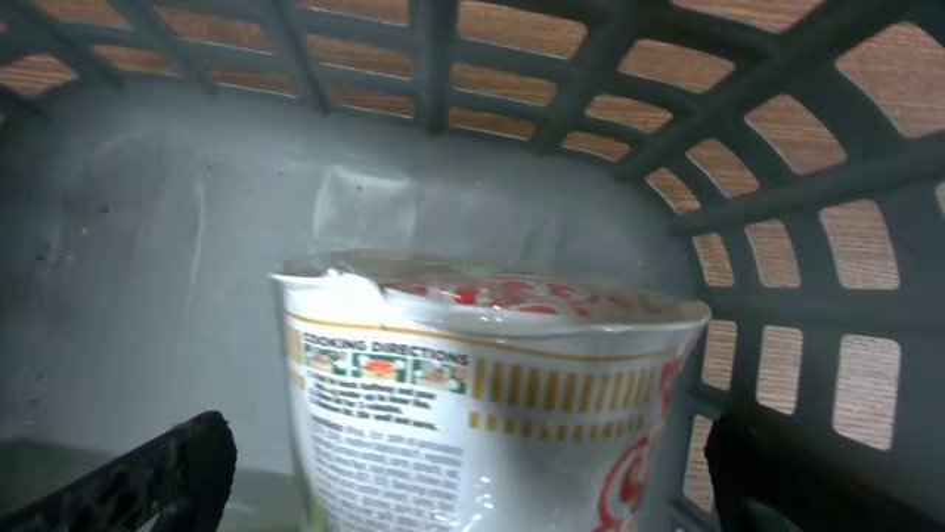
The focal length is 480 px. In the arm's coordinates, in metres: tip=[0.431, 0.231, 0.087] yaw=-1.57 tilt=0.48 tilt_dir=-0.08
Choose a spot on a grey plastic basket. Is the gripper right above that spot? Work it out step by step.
Grey plastic basket: at (891, 169)
Spot straight below the gripper: (460, 363)
Offset right in the picture ≈ 0.074 m
Offset up in the picture ≈ 0.051 m
Picture right, in the arm's axes = (cos(yaw), sin(yaw)) = (cos(-1.57), sin(-1.57)) = (0.001, -1.000)
Picture up, in the arm's axes = (-sin(yaw), cos(yaw)) = (1.000, 0.001)
Move = offset right · picture right + offset up · picture up = 0.074 · (0.001, -1.000) + 0.051 · (1.000, 0.001) = (0.051, -0.074) m
Goal = tip + move = (0.431, 0.231) + (0.051, -0.074) = (0.482, 0.157) m
Length of the move = √(0.051² + (-0.074)²) = 0.090 m
Lined up (within 0.02 m)? 0.090 ≥ 0.02, so no
